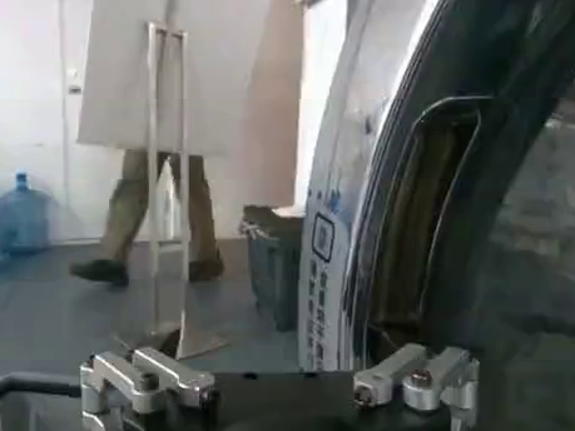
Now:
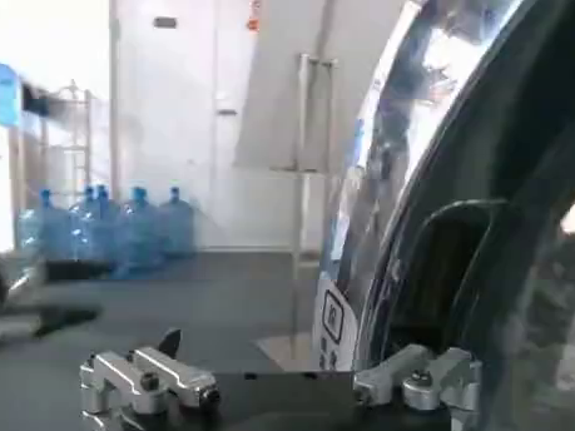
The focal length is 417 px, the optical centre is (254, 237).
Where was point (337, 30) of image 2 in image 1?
[185, 1]
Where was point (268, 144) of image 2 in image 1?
[116, 120]
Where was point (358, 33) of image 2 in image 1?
[208, 6]
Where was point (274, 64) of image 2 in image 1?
[118, 31]
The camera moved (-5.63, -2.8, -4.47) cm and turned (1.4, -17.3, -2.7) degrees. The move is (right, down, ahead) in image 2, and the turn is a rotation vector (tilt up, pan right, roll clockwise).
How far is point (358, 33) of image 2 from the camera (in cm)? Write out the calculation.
Match in image 1: (208, 6)
Lens distortion: small
With the camera's turn undone = (208, 6) rotated by (-1.4, 17.3, 2.7) degrees = (346, 17)
Shift in y = 17 - 33 = -16 px
Pixels from centre = 17 - 237 = -220 px
Depth = (focal length * move down - pixels from centre * move ahead) / shift = (417 * (-2.8) - (-220) * (-4.47)) / (-16) = (-1167.6 - 983.4) / (-16) = -2151 / (-16) = 134.4 cm
